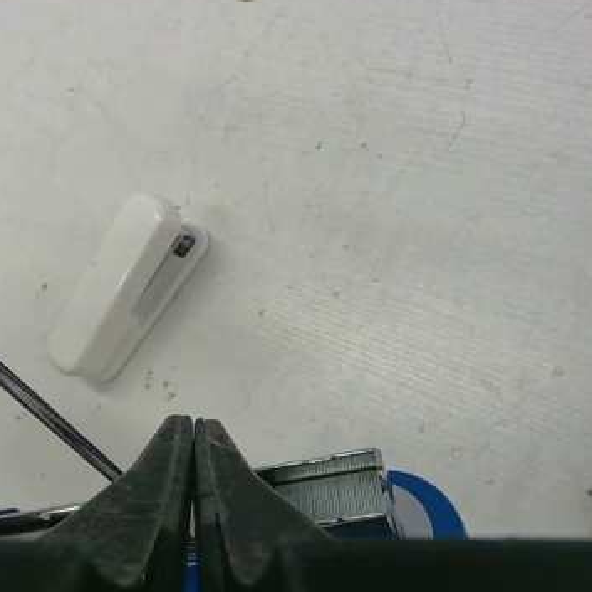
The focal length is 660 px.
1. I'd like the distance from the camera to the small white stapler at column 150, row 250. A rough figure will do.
~33 centimetres
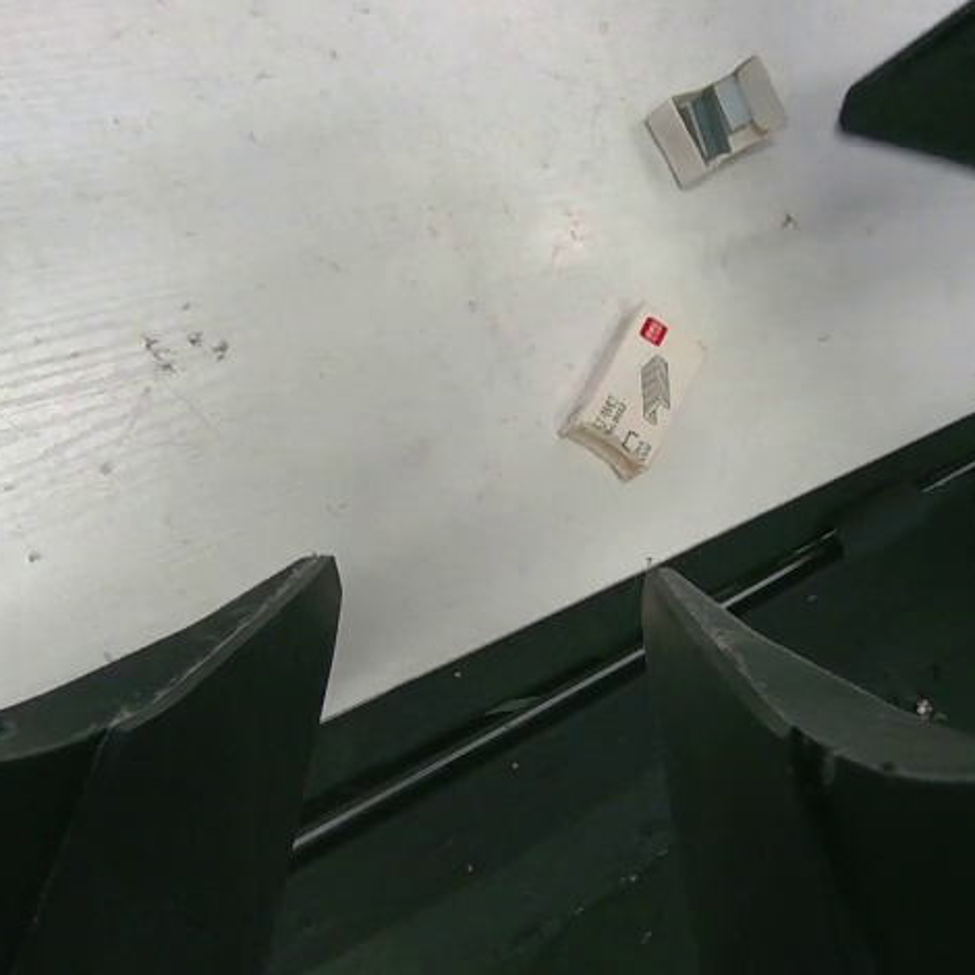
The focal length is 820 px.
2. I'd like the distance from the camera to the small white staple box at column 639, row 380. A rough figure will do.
~28 centimetres
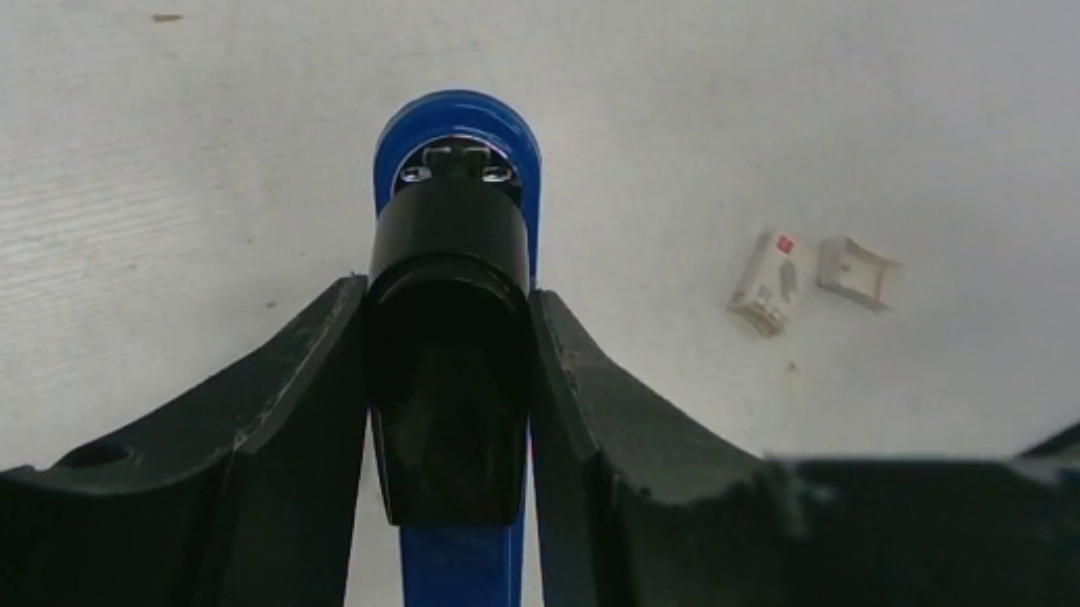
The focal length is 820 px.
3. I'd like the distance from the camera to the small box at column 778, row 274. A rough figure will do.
~45 centimetres
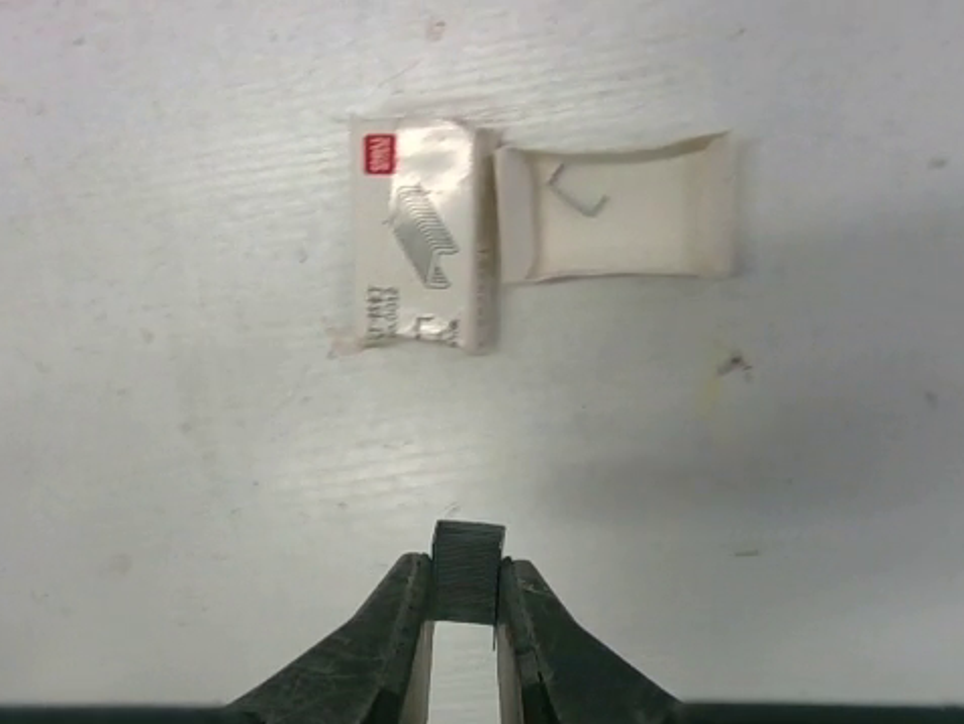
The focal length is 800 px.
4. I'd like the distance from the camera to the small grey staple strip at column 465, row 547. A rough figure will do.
~14 centimetres
